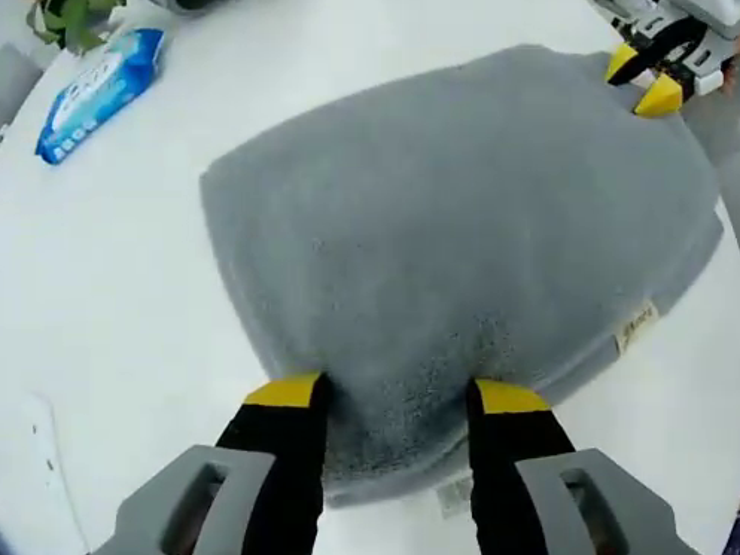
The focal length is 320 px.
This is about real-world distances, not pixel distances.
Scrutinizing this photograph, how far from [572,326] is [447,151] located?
4.08 inches

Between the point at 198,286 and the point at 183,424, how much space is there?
2.88 inches

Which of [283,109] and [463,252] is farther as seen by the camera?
[283,109]

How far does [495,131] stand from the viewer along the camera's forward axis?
5.82 inches

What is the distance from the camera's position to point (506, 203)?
0.442 feet

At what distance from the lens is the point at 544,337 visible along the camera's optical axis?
0.379 ft

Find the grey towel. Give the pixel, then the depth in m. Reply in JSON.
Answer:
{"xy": [460, 240], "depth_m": 0.130}

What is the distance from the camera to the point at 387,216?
136 millimetres

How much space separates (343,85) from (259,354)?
174 mm

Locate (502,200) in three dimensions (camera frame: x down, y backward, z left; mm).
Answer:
(-36, -135, -62)

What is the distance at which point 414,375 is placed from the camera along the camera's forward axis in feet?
0.376

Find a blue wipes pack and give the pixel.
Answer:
(96,88)

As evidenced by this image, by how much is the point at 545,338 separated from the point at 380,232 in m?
0.084

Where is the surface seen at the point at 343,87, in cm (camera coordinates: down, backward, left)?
(-12.7, -18.3, 2.0)

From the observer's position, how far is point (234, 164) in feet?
0.538

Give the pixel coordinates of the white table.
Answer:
(96, 322)

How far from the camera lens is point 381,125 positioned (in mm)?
157

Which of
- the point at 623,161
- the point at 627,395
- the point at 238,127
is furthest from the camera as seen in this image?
the point at 238,127

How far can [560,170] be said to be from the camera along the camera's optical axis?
0.455 ft

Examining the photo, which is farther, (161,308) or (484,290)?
(161,308)
